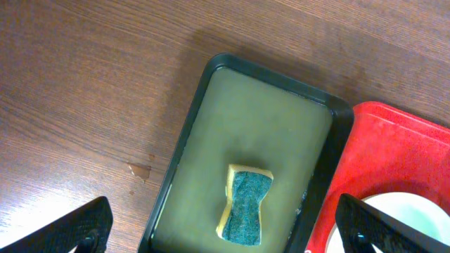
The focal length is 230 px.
Please estimate the fingertips' distance from the sponge seen at <249, 180>. [cm]
Answer:
19cm.
Please estimate the fingertips' distance from the red tray seen at <396, 157>. [cm]
Answer:
33cm.
Please estimate the fingertips' distance from the white plate seen at <405, 206>. [cm]
Answer:
34cm.
